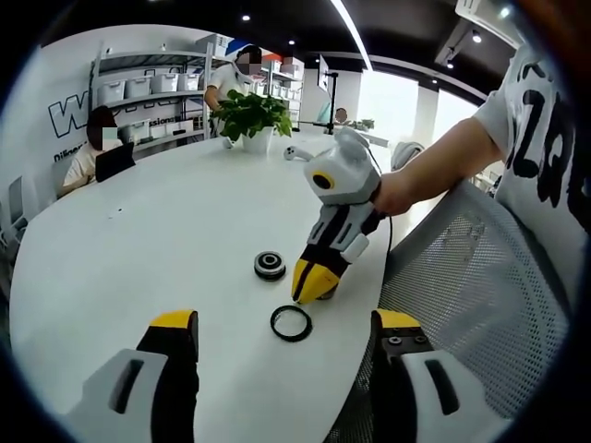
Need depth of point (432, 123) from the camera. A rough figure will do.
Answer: 361cm
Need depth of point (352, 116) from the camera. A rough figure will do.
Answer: 453cm
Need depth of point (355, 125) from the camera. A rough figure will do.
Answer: 376cm
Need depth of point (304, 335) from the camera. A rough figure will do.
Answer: 19cm
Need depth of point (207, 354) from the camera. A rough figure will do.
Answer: 16cm
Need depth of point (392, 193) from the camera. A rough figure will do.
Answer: 22cm
